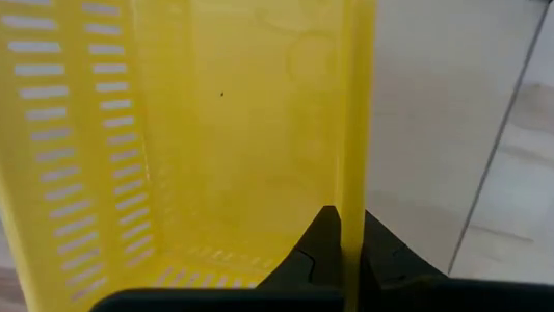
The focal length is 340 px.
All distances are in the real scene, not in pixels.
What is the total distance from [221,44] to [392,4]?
0.367 feet

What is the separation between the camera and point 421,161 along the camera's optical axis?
23.5 cm

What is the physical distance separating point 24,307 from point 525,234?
460mm

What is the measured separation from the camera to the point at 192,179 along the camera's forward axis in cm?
22.3

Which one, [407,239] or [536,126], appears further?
[407,239]

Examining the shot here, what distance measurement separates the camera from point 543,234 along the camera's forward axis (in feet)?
0.760

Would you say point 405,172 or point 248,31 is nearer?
point 248,31

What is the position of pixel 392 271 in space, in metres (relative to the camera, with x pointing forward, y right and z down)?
(0.062, 0.022, 0.022)

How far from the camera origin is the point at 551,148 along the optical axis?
0.708ft

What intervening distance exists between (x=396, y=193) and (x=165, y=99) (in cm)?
17.2

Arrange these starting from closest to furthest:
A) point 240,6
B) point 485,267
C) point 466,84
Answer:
point 240,6
point 466,84
point 485,267

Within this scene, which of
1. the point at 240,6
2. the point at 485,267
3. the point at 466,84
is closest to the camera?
the point at 240,6

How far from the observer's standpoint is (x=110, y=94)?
181mm

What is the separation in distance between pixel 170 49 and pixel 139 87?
29 mm

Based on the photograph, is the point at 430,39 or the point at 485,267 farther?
the point at 485,267

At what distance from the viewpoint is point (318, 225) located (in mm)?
87

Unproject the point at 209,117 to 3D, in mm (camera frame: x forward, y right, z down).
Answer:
(213, -42, -24)

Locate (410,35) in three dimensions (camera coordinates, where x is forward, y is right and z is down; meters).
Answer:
(0.216, 0.088, -0.079)

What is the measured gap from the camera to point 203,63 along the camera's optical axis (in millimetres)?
205

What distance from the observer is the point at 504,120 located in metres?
0.218

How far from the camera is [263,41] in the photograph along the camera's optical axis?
19.2 cm

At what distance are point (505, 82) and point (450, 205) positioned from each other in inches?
3.67

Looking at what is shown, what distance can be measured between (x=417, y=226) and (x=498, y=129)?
0.090 m
